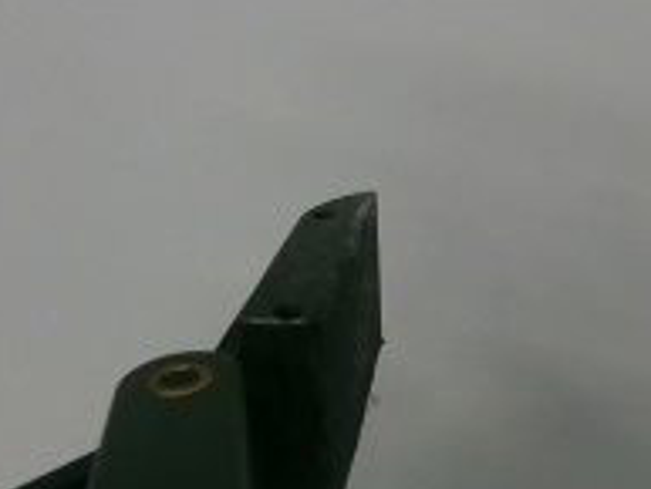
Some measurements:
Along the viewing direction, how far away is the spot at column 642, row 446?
About 11.8cm

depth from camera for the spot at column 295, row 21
About 17.5cm

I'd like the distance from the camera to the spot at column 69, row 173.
About 15.7cm

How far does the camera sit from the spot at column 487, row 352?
About 12.9cm

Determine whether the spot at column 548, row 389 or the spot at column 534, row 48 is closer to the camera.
The spot at column 548, row 389

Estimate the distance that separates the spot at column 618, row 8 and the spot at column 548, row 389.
About 10.3cm

